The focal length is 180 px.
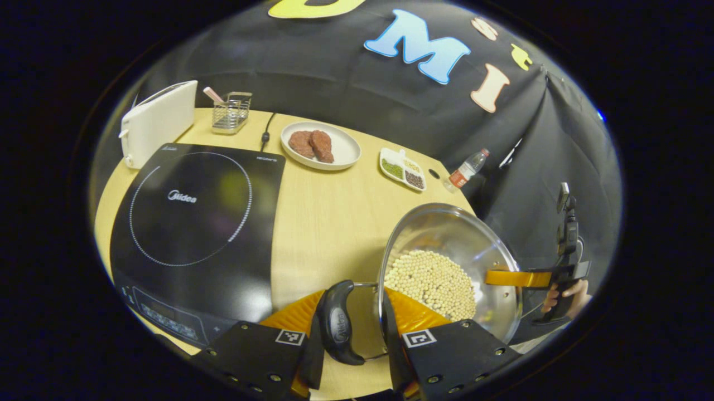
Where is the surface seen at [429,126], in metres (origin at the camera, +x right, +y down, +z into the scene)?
(0.322, -0.394, 0.664)

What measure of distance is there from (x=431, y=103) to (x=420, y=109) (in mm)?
60

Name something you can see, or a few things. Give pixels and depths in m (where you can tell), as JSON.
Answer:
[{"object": "pot", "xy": [446, 245], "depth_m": 0.251}, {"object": "cooktop", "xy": [195, 217]}]

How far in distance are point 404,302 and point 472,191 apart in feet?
3.543

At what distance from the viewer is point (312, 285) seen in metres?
0.220

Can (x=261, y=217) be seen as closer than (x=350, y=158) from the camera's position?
Yes

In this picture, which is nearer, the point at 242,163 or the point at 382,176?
the point at 242,163

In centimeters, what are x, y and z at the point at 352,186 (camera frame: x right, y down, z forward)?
(-0.9, -5.1, 40.7)

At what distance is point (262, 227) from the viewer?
212 mm

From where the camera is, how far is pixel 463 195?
688mm

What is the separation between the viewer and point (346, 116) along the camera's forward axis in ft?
1.925

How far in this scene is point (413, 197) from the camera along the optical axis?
47.9 centimetres

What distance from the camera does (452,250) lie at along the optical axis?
253mm

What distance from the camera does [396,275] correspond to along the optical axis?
196mm

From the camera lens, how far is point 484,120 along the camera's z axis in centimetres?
62.5

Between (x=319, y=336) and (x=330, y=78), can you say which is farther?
(x=330, y=78)

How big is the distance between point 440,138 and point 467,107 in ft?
0.771

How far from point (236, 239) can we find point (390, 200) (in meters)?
0.343
